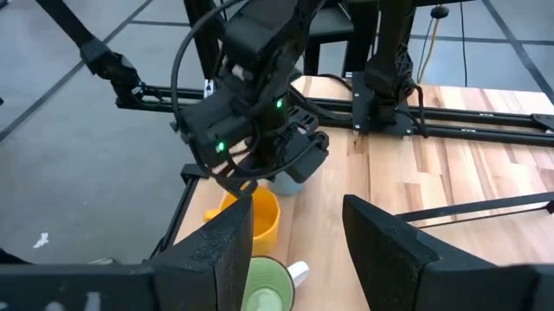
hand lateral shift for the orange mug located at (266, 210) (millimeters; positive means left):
+25
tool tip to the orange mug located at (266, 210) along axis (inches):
11.4
